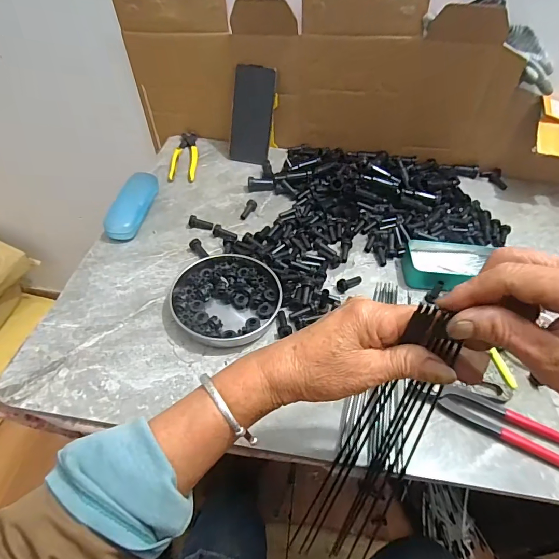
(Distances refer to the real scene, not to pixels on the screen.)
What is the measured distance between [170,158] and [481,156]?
61.6 centimetres

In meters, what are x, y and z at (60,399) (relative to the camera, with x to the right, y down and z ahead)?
(-0.237, 0.130, 0.420)

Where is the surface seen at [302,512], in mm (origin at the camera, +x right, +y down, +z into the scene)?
(60, 602, 1002)

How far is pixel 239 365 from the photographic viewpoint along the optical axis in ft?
0.887

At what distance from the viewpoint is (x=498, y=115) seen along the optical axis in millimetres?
698

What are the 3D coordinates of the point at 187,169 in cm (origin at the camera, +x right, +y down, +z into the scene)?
(-17.5, -20.8, 73.6)

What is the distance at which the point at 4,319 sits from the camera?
48.58 inches

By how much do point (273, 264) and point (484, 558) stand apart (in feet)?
3.341

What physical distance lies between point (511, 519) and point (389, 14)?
1.048 meters

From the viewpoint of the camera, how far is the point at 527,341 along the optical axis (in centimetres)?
20.8

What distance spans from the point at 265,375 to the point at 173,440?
0.071 metres

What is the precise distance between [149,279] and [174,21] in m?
0.495

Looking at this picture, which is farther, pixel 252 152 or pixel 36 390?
pixel 252 152

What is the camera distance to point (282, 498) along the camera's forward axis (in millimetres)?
997

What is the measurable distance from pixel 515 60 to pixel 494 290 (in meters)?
0.595

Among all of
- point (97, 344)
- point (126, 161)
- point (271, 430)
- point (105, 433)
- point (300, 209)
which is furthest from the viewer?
point (126, 161)

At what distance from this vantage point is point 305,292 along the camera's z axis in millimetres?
528

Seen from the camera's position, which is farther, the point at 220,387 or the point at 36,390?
the point at 36,390

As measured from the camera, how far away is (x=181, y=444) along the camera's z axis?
0.807 feet

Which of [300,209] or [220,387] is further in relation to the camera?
[300,209]

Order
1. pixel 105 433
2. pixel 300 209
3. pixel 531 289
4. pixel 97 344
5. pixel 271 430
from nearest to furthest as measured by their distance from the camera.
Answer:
pixel 531 289 < pixel 105 433 < pixel 271 430 < pixel 97 344 < pixel 300 209

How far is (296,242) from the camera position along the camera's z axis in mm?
601

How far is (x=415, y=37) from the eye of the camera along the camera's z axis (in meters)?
0.633
